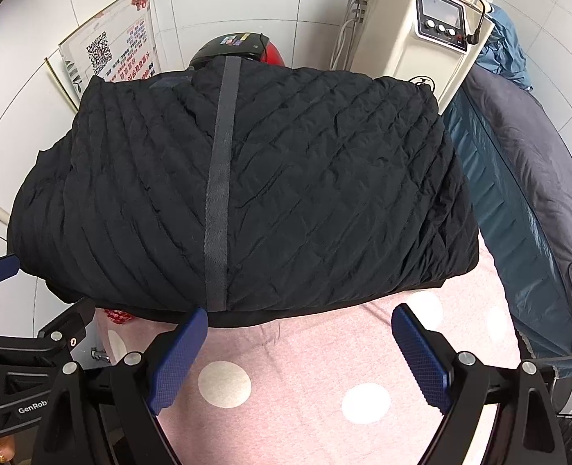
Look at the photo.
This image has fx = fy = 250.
Input: Report the depth value at the surface at [268, 415]. (in metres) Leave out the unit.
Output: 0.243
Input: Nearer to camera: the surface at [340, 381], or the surface at [494, 333]?
Output: surface at [340, 381]
Input: Guess how far the surface at [313, 48] is from the lens. (in metres) Leave out the unit.
Output: 0.896
